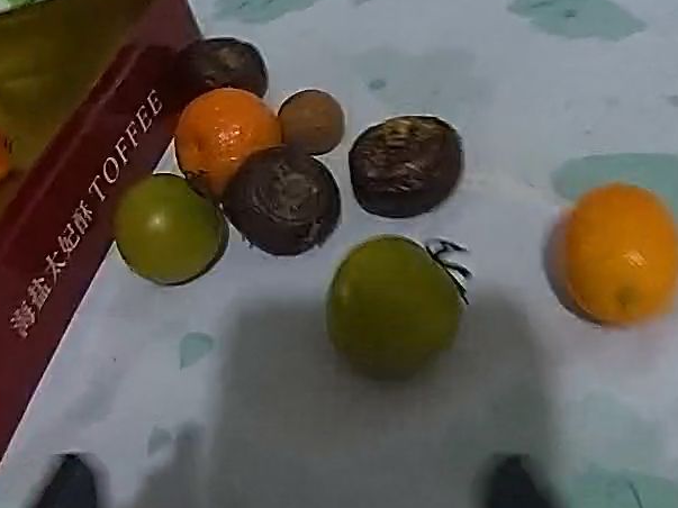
1. Looking at this image, is the smaller green tomato at column 168, row 229 too wide for a gripper whose fingers open to 70 millimeters?
No.
2. In terms of the image's left and right, which way does the smaller green tomato at column 168, row 229 go to reach the dark wrinkled brown fruit at column 405, row 164?
Right.
3. Would a finger opening of 20 millimeters be wide enough for the dark wrinkled brown fruit at column 405, row 164?
No.
